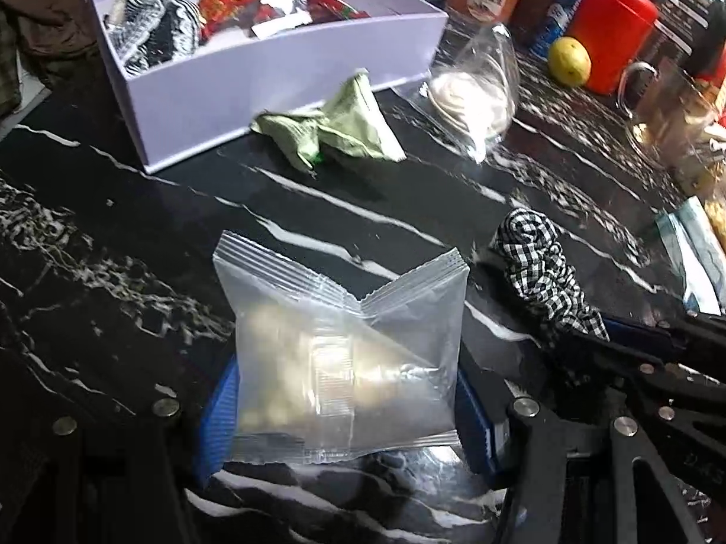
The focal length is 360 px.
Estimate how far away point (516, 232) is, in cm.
15.6
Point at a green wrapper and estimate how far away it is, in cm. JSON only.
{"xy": [351, 122], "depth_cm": 18.1}
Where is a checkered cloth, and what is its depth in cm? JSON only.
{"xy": [538, 271], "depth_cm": 15.1}
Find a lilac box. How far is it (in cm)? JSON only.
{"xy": [180, 109], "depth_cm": 15.7}
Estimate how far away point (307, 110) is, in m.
0.213
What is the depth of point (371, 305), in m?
0.117
